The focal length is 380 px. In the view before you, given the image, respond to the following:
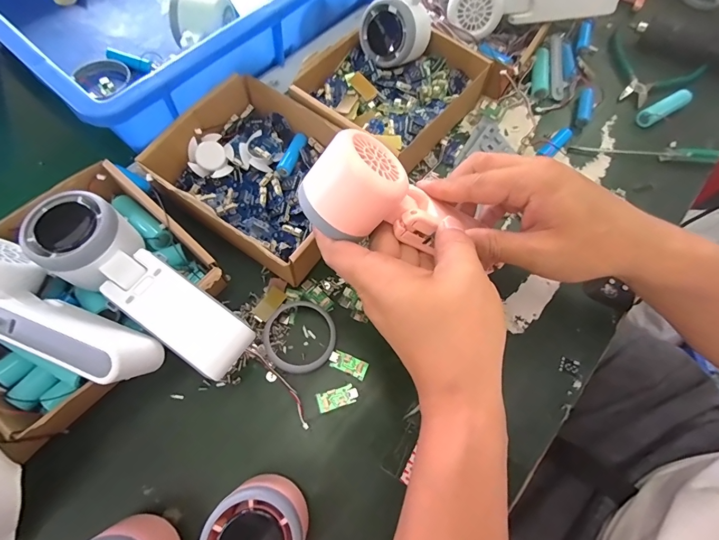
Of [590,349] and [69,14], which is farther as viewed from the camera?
[69,14]

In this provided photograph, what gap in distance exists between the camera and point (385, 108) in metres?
0.38

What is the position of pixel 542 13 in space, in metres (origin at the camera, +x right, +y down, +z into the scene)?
(0.195, -0.273, 0.402)

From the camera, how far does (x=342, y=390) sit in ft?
1.00

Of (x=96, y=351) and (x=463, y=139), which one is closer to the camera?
(x=96, y=351)

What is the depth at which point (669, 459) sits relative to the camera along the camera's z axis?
0.40 metres

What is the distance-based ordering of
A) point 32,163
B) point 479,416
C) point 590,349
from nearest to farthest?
point 479,416 → point 590,349 → point 32,163

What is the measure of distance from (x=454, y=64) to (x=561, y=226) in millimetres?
252

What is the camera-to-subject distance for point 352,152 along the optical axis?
0.726 feet

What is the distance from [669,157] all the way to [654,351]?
0.772 ft

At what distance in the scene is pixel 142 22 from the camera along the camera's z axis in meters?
0.44

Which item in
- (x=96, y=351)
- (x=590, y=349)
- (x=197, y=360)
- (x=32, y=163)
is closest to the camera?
(x=96, y=351)

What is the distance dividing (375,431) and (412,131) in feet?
0.89

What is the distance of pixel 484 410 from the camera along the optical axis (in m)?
0.20

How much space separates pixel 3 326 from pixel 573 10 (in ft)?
1.84

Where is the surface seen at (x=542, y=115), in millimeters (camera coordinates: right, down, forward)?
(208, -175, 428)

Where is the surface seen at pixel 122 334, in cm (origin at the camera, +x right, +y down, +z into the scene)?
(-15.2, 4.1, 24.1)

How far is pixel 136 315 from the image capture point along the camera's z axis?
0.822 ft

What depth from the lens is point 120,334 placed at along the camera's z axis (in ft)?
0.79

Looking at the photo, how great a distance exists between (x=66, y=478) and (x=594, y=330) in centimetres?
44.6

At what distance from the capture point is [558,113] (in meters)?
0.43

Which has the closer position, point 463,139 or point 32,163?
point 463,139

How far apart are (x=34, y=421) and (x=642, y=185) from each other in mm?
568
